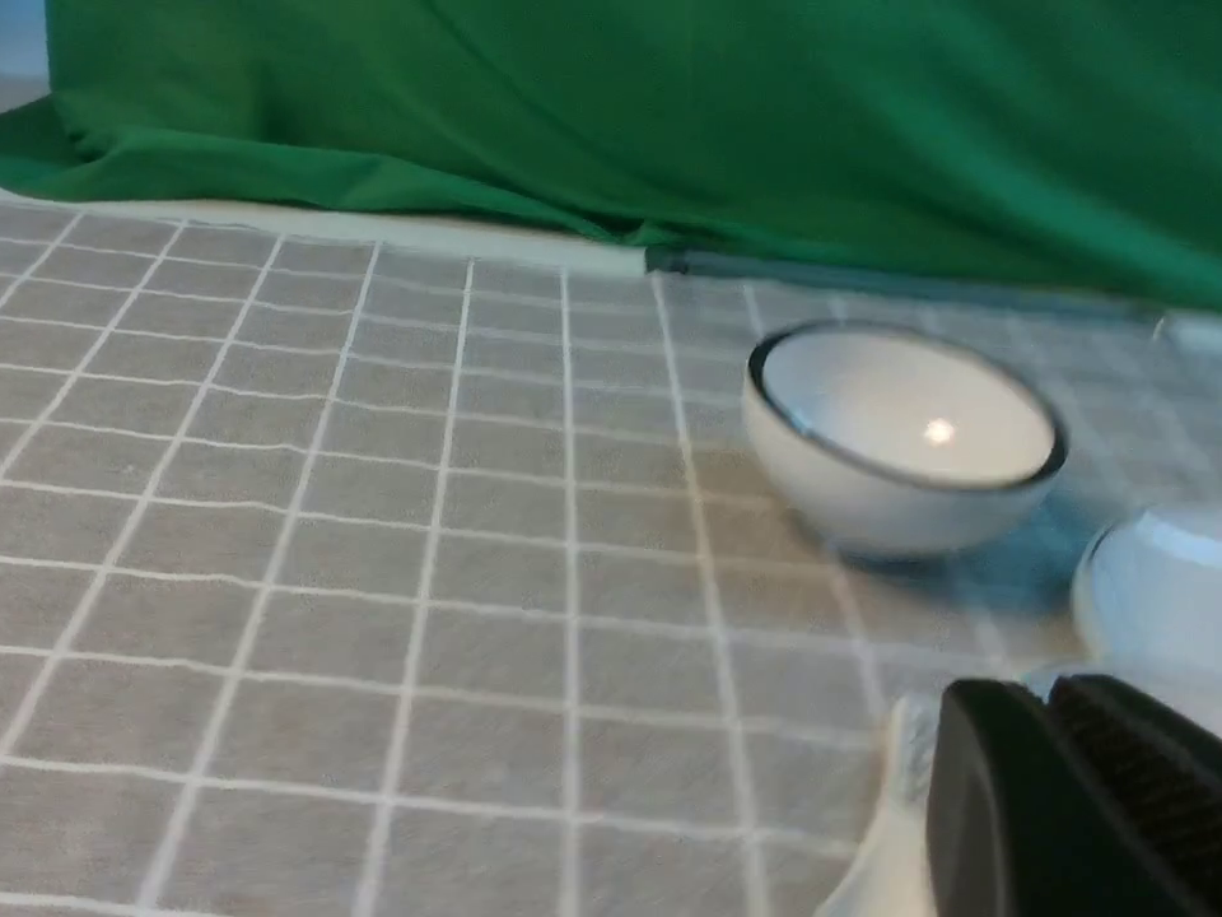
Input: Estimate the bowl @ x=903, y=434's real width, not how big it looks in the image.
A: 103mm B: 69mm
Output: A: 103mm
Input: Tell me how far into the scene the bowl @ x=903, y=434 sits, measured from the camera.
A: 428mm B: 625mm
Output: A: 428mm
